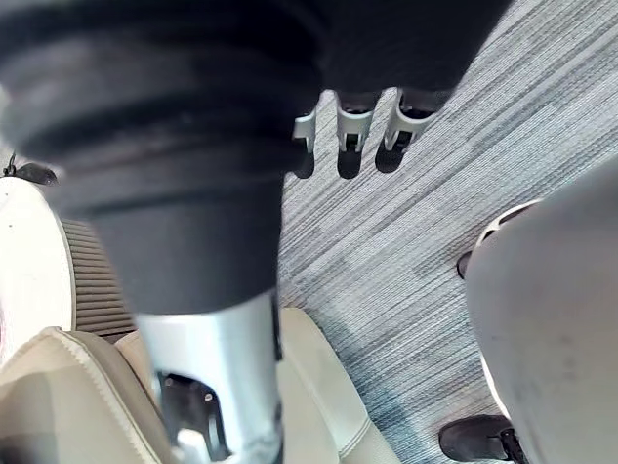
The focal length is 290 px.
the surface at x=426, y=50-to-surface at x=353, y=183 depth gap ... 58 cm
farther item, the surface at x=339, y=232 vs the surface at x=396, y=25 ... The surface at x=339, y=232
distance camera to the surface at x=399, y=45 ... 7 cm
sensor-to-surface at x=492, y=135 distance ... 56 cm
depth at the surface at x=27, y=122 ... 4 cm
